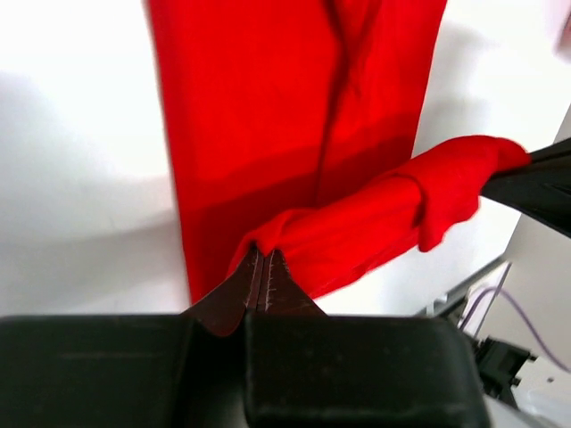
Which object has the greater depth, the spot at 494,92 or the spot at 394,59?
the spot at 494,92
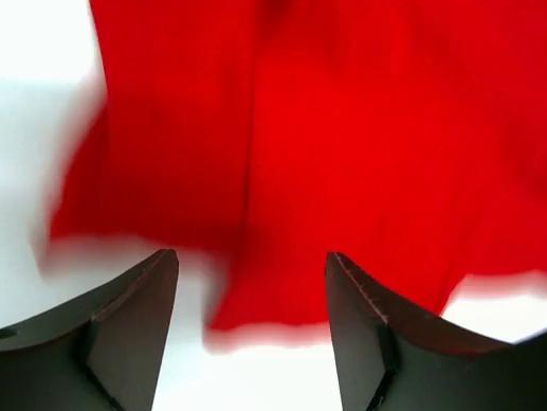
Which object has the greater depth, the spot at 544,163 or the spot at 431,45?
the spot at 544,163
